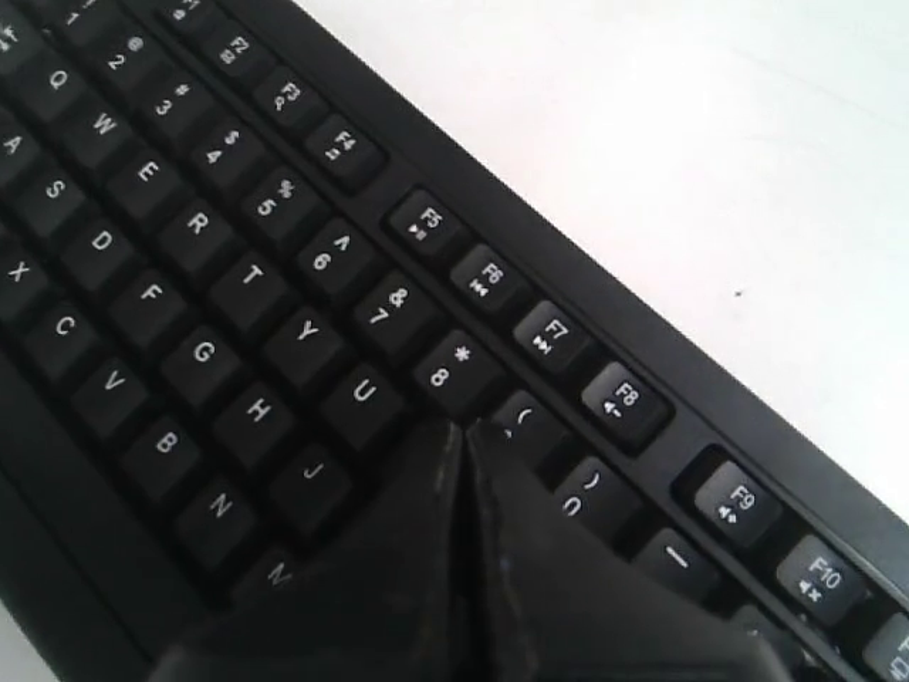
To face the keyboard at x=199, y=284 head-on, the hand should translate 2.3 inches left and 0.9 inches up.
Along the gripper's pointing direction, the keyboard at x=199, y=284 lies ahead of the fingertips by 2.1 inches.
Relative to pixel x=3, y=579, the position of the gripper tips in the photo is higher.
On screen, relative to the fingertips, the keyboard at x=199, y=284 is higher.
